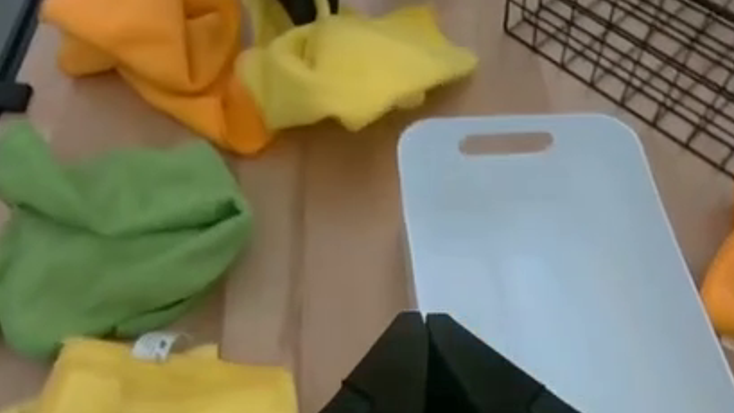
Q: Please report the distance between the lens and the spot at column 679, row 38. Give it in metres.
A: 0.490
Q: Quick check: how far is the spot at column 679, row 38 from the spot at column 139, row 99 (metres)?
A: 0.443
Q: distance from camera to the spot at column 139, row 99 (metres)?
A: 0.447
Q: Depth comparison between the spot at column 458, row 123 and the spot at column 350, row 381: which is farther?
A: spot at column 458, row 123
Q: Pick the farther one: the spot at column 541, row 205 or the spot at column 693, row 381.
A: spot at column 541, row 205
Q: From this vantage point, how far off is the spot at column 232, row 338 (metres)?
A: 0.340
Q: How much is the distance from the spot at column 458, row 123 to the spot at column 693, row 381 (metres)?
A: 0.178
